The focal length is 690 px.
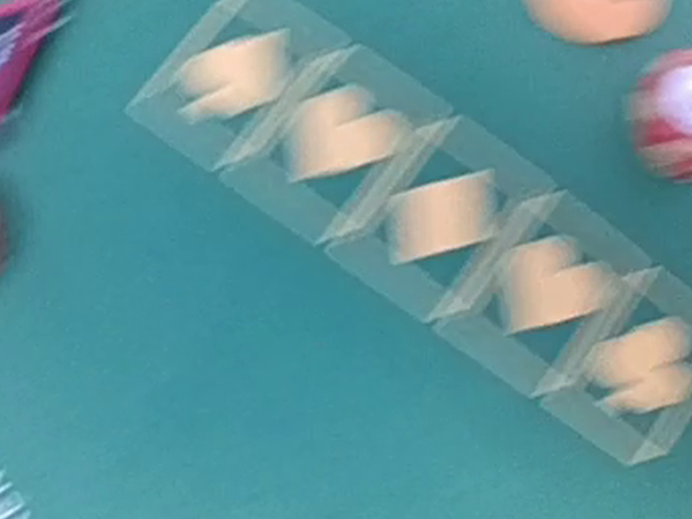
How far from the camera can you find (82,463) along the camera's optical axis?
0.727ft

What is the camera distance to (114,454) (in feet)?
0.729

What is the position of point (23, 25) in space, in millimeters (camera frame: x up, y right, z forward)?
(89, -123, 234)

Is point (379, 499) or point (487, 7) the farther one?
point (487, 7)

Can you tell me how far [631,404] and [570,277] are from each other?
0.164 feet

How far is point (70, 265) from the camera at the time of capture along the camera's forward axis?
23.1cm

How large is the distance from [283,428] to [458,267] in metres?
0.080

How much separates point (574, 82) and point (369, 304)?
0.368 ft

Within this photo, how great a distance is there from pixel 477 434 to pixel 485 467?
0.012m

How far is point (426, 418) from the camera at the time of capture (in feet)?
0.736

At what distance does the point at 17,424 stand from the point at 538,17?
243 millimetres

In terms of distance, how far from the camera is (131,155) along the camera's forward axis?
237mm

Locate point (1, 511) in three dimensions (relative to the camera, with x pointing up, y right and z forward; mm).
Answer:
(-91, -126, 218)

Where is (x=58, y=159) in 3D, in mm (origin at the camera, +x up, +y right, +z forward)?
(37, -105, 237)

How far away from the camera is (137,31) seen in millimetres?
243

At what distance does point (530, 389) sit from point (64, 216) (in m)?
0.174

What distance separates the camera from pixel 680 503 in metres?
0.219

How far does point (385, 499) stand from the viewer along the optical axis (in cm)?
22.0

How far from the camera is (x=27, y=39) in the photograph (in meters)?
0.233

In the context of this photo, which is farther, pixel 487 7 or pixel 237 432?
pixel 487 7
